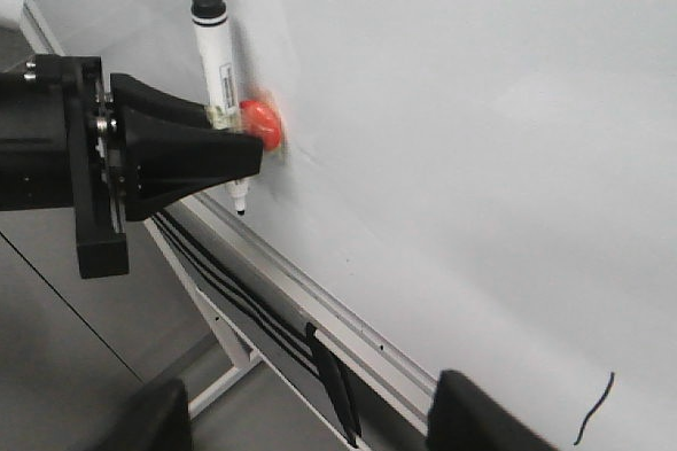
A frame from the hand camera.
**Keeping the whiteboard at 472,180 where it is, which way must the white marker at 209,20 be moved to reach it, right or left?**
Right.

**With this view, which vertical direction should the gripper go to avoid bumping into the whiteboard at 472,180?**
Down.

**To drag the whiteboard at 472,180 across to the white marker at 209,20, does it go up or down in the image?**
Up.

